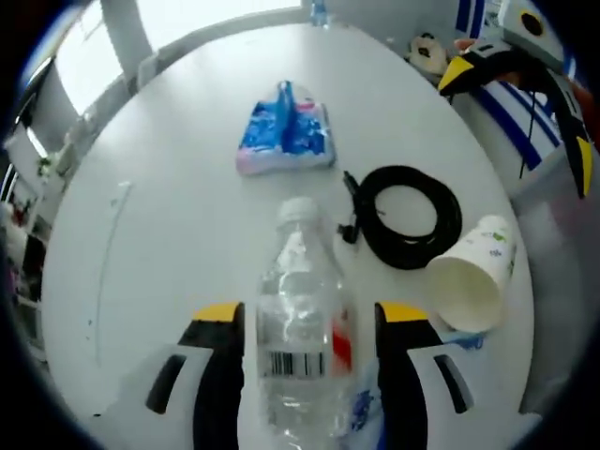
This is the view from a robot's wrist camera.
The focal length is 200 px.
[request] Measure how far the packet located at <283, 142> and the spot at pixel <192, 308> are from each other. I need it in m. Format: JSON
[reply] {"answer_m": 0.173}
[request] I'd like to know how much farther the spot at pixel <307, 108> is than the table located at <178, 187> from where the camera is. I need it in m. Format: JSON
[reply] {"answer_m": 0.039}
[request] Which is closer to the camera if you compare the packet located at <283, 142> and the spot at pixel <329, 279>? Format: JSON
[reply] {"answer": "spot at pixel <329, 279>"}
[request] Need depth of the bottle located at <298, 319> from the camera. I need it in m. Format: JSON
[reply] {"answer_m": 0.090}
